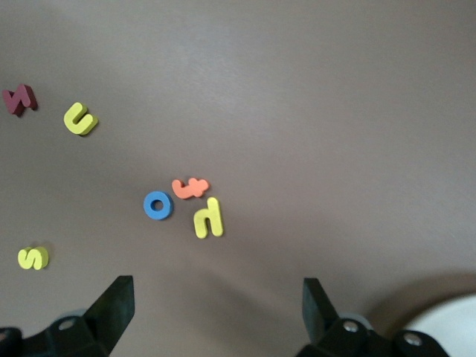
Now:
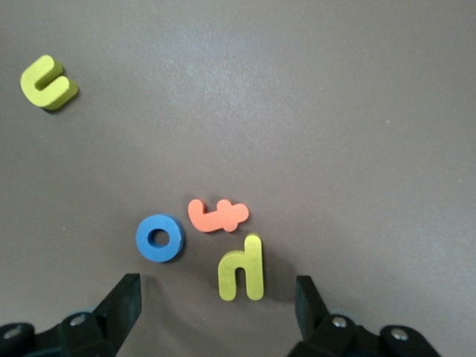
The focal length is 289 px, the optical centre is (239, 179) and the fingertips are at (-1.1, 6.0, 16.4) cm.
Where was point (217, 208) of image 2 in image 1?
[189, 183]
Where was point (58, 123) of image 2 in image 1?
[88, 142]
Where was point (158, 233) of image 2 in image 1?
[156, 202]
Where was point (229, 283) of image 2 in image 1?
[201, 227]
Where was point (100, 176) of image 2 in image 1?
[117, 172]
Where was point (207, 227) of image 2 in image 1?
[184, 195]
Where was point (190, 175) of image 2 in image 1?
[172, 166]
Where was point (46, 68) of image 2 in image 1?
[78, 110]
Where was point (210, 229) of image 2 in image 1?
[186, 196]
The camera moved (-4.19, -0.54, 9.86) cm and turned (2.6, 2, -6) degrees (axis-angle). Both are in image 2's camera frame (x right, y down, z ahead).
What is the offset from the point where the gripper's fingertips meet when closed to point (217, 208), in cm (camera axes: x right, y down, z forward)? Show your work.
In image 1: (189, 183)
Lens distortion: small
Corrected for the turn = (189, 183) rotated by (-2.6, -2, 6) degrees = (178, 190)
Parallax in x = 178 - 217 = -39 px
Pixels from centre = 178 - 239 = -61 px
Depth = (focal length * move right - pixels from centre * move ahead) / parallax = (289 * (-4.19) - (-61) * 9.86) / (-39) = (-1210.91 - (-601.46)) / (-39) = -609.45 / (-39) = 15.6 cm
Right of the camera = (x - centre x) * depth / focal length = (217 - 239) * 15.6 / 289 = -1.2 cm
Down from the camera = (y - centre y) * depth / focal length = (208 - 179) * 15.6 / 289 = 1.6 cm
From the fingertips = (right, down, depth) - fingertips = (-1.2, 1.6, 15.6) - (-1.1, 6.0, 16.4) = (-0.1, -4.4, -0.8) cm
Between the fingers? no
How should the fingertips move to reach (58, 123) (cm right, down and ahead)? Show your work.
In image 1: (88, 142)
Lens distortion: small
Corrected for the turn = (88, 142) rotated by (-2.6, -2, 6) degrees = (80, 138)
Parallax in x = 80 - 58 = 22 px
Pixels from centre = 80 - 239 = -159 px
Depth = (focal length * move right - pixels from centre * move ahead) / parallax = (289 * (-4.19) - (-159) * 9.86) / 22 = (-1210.91 - (-1567.74)) / 22 = 356.83 / 22 = 16.2 cm
Right of the camera = (x - centre x) * depth / focal length = (58 - 239) * 16.2 / 289 = -10.1 cm
Down from the camera = (y - centre y) * depth / focal length = (123 - 179) * 16.2 / 289 = -3.1 cm
From the fingertips = (right, down, depth) - fingertips = (-10.1, -3.1, 16.2) - (-1.1, 6.0, 16.4) = (-9.0, -9.1, -0.2) cm
Between the fingers? no
